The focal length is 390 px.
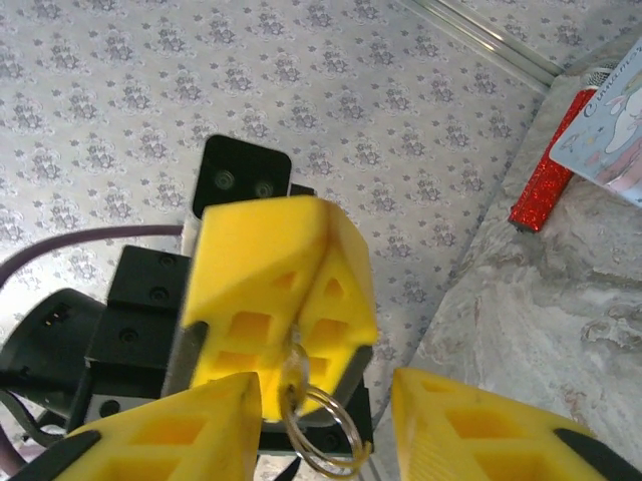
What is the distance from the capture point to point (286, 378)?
0.099 metres

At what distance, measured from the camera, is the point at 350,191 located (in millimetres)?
693

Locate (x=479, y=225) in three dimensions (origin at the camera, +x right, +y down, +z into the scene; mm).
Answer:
(291, -28, 722)

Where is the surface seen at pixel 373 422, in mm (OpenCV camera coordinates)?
(86, 306, 657)

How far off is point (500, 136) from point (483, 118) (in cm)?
4.7

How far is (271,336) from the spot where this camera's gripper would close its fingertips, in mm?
18

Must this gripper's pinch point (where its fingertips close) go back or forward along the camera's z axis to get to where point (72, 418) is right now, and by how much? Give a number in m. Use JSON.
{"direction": "forward", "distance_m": 0.028}

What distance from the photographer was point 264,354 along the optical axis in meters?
0.098

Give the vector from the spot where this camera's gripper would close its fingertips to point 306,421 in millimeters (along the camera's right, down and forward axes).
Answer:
(-6, 20, 27)

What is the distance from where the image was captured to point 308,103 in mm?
686

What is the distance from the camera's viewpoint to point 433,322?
64.0 cm

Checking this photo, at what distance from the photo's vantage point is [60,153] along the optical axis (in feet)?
2.083

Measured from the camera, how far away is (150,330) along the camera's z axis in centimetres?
13.6

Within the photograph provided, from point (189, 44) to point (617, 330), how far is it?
2.339 ft

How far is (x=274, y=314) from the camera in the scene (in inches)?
3.58

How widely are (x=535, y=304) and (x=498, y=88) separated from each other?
0.469 meters

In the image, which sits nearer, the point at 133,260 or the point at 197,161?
the point at 133,260

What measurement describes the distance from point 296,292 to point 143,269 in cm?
8.3

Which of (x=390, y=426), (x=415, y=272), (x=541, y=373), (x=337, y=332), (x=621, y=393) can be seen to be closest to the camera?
(x=337, y=332)

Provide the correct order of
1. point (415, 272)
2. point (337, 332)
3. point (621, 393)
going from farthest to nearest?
point (415, 272) > point (621, 393) > point (337, 332)

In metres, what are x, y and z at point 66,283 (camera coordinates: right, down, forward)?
(-0.418, 0.069, 0.634)

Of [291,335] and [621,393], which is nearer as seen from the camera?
[291,335]

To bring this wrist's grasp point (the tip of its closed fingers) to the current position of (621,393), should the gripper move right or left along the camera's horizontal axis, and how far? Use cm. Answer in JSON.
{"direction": "right", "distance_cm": 22.9}

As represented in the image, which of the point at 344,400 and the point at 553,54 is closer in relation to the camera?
the point at 344,400

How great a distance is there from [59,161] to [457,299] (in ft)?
2.225

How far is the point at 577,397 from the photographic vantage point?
0.331 meters

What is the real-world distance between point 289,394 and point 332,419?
30mm
